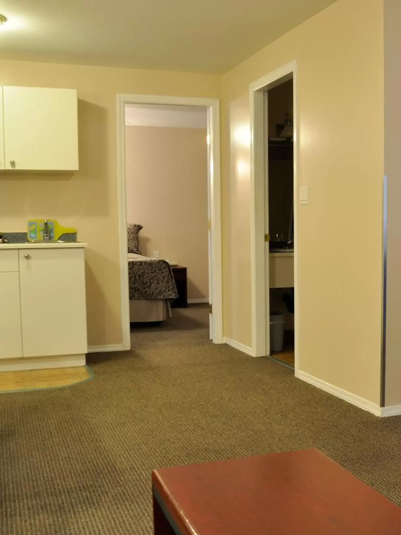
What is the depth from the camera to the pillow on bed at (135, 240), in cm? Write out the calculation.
Opposite edges: (135, 223), (132, 253)
Physical size across the view ~ 38.2 cm
Size in the image = sqrt((135 - 132)**2 + (253 - 223)**2) = 30 px
Focal length ~ 630 px
Distance = focal length * physical size / size in the image = 630 * 38.2 / 30 = 802.2 cm
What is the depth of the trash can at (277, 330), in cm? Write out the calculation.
Opposite edges: (276, 313), (276, 352)
Physical size across the view ~ 31.3 cm
Size in the image = 352 - 313 = 39 px
Distance = focal length * physical size / size in the image = 630 * 31.3 / 39 = 505.6 cm
